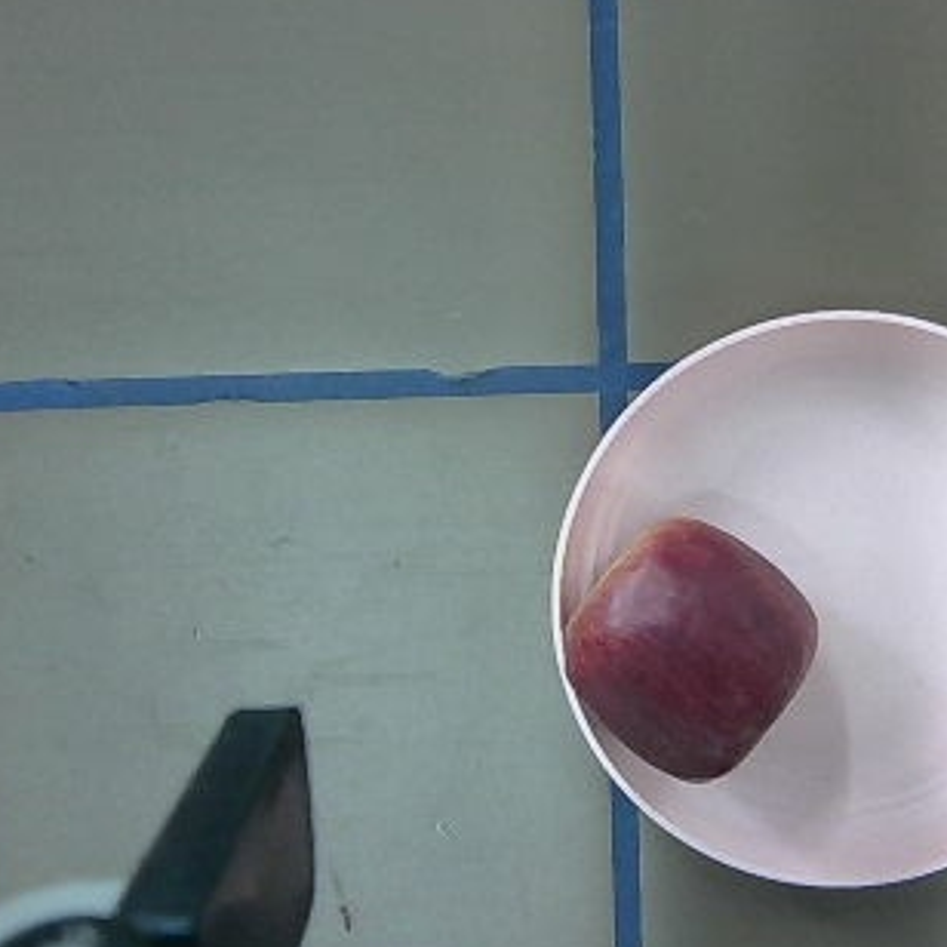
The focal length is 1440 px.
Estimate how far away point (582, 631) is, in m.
0.448
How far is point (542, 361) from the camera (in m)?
0.504
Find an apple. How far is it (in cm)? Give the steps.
Pixel: (687, 647)
Opposite edges: (615, 736), (765, 556)
Size in pixels = √((765 - 615)² + (736 - 556)²) = 234 px
Actual size ≈ 7.3 cm
Depth = focal length × actual size / size in pixels = 1440 × 7.3 / 234 = 44.9 cm
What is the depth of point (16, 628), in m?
0.510
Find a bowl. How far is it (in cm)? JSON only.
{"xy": [920, 484], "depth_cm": 50.3}
